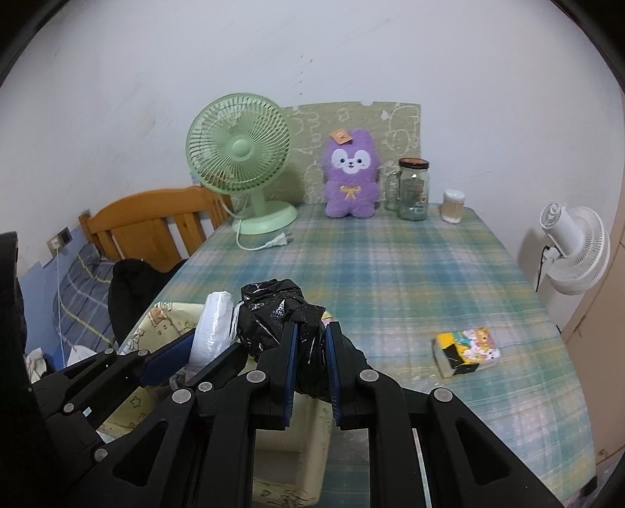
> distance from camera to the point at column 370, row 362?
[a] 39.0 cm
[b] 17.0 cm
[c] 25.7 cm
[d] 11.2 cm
c
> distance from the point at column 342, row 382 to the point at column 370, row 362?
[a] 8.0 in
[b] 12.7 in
a
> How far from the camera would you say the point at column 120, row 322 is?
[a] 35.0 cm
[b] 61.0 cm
b
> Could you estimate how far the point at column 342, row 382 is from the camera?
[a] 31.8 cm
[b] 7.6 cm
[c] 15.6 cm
b
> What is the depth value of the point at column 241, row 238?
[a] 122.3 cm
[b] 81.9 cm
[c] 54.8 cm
c
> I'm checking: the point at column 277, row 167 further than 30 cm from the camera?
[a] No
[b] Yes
b
